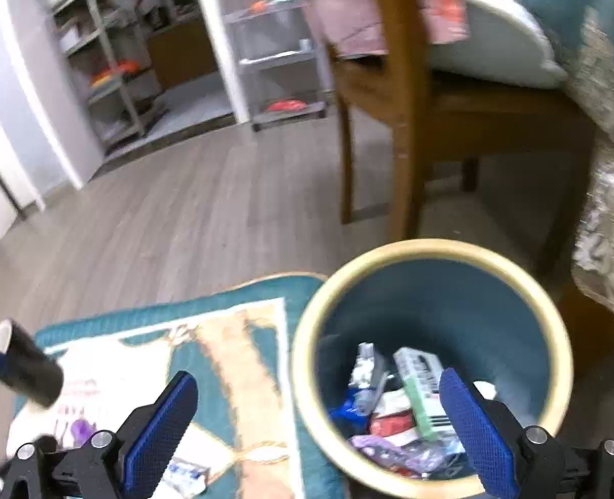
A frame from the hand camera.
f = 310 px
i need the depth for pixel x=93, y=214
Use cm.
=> approximately 122.3 cm
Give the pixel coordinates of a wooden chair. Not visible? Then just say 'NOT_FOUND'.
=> x=396, y=119
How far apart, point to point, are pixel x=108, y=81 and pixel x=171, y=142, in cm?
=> approximately 75.3 cm
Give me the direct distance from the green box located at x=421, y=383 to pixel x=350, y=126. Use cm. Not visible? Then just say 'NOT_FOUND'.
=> approximately 50.3 cm
